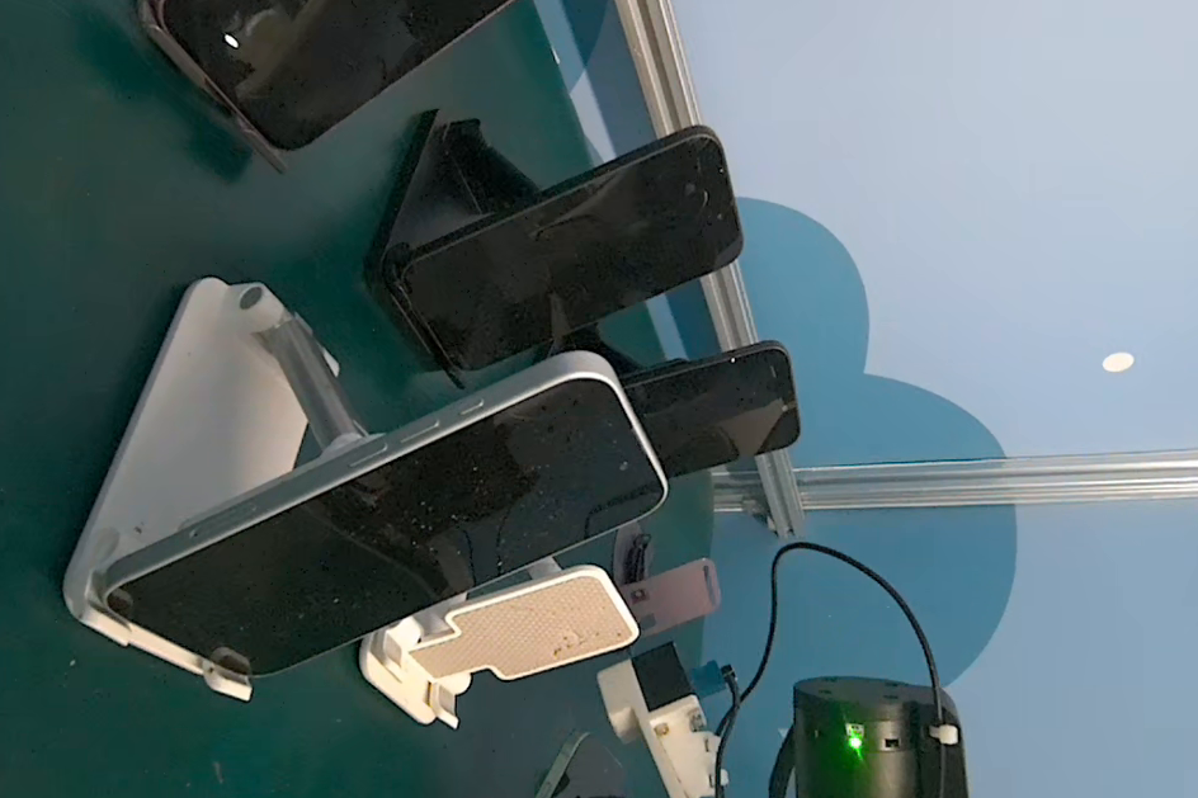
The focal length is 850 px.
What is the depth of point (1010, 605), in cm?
82.9
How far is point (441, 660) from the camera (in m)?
0.357
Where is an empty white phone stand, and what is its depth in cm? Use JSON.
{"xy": [503, 627], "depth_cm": 34.0}
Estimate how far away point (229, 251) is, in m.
0.290
